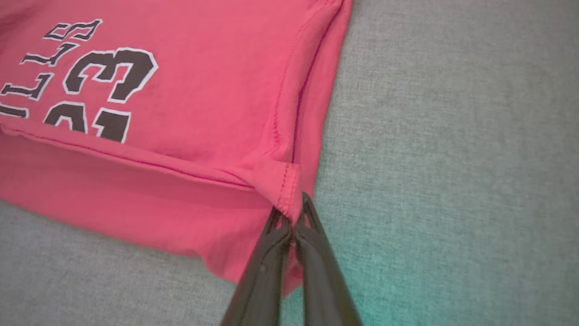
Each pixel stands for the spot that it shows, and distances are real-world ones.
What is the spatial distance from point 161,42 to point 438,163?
20.4 centimetres

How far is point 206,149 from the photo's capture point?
136 mm

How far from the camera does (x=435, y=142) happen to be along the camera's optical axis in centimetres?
13.0

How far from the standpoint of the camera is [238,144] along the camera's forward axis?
0.440 ft

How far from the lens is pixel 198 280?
0.394 ft

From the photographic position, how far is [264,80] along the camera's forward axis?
0.483ft

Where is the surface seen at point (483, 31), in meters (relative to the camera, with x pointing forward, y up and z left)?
(0.157, 0.091, -0.134)

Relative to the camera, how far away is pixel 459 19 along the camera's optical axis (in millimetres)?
164

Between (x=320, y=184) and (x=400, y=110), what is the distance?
2.65 inches

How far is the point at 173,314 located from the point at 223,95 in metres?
0.132

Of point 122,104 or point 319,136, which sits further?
point 122,104

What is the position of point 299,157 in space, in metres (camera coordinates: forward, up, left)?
(0.122, 0.003, -0.006)

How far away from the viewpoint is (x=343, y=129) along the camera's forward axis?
0.456 feet

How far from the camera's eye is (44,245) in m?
0.141

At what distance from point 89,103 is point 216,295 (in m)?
0.159

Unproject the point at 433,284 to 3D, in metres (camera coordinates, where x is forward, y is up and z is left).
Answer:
(0.106, -0.060, -0.072)

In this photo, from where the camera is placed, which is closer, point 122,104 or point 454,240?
point 454,240

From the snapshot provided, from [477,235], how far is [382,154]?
0.207 ft

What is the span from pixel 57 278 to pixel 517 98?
0.309 m

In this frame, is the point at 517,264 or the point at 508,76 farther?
the point at 508,76

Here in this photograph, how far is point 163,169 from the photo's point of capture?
0.396 ft
